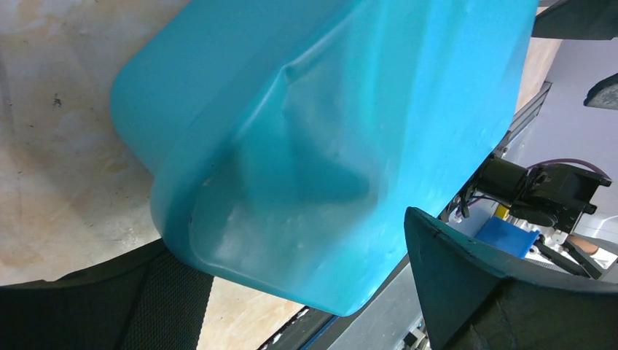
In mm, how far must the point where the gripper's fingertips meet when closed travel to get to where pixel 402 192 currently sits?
46

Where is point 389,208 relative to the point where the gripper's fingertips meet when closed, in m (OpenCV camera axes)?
(0.037, -0.003, 0.007)

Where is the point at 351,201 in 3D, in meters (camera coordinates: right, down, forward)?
(0.015, 0.011, 0.126)

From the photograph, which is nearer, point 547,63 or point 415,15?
point 415,15

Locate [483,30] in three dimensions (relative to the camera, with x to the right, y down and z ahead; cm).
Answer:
(7.2, -6.2, 13.3)

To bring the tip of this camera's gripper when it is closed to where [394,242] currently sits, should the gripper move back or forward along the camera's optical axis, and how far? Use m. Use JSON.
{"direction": "forward", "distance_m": 0.039}

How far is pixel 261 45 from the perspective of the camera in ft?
0.270

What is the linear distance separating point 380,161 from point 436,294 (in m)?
0.053

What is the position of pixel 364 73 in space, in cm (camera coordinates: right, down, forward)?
(1.5, -3.0, 9.3)

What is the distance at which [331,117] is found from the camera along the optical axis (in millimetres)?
93

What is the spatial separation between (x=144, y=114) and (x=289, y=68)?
48mm

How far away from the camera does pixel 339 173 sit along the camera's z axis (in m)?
0.110

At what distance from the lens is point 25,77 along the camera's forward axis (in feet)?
0.296

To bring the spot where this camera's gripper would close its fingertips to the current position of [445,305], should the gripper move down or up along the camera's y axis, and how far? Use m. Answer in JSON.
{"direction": "down", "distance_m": 0.024}

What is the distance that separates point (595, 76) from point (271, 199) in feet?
2.530

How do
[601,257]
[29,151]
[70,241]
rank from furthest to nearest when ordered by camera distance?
[601,257], [70,241], [29,151]

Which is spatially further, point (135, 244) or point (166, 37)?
point (135, 244)

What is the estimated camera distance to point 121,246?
0.136 metres

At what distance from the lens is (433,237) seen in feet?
0.368

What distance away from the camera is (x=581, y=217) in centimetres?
39.8

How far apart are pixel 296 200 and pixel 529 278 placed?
0.064 metres

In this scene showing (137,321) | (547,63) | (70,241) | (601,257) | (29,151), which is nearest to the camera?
(137,321)

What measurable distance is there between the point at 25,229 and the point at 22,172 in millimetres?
22

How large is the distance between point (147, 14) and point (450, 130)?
0.458ft

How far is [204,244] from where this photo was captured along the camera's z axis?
8.4 cm

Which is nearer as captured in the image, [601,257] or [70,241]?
[70,241]

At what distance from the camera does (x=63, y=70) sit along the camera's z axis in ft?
0.313
